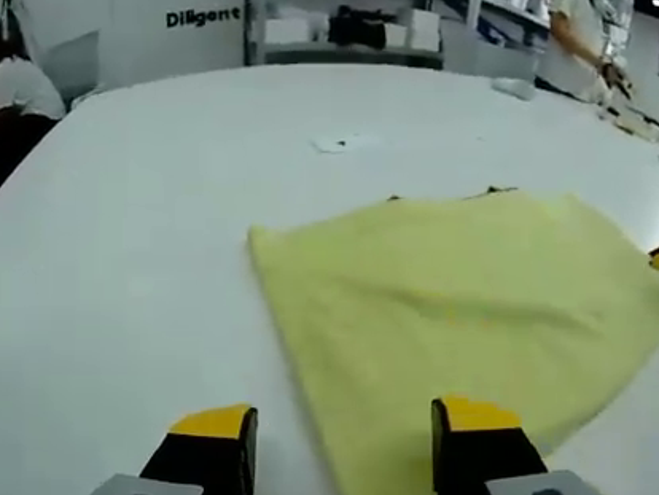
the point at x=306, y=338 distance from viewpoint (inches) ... 6.7
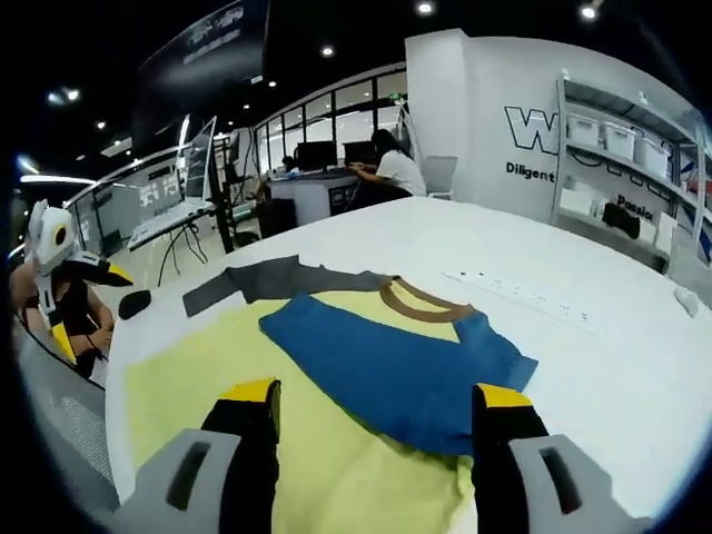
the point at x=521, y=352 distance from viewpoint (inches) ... 8.6
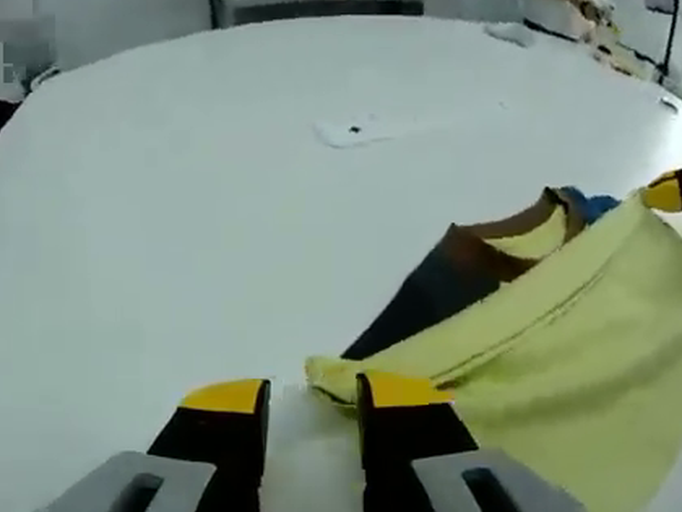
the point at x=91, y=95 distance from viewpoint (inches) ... 15.4
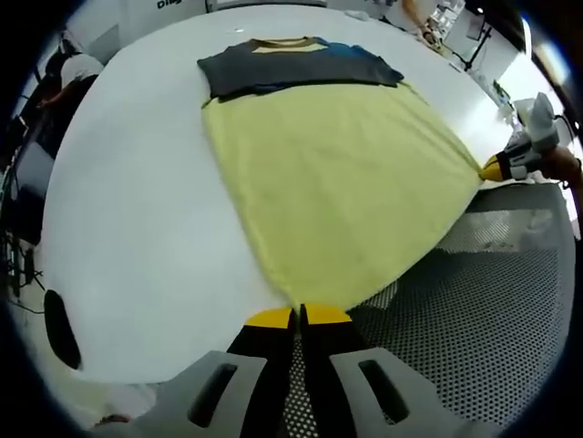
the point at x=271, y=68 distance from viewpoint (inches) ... 8.1
